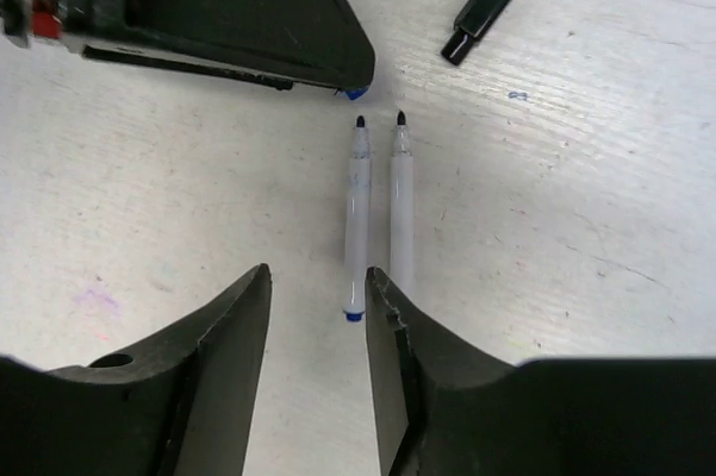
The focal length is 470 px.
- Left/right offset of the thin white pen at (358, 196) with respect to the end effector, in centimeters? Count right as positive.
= +1.5
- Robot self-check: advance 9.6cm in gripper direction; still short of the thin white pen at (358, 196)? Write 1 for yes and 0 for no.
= 0
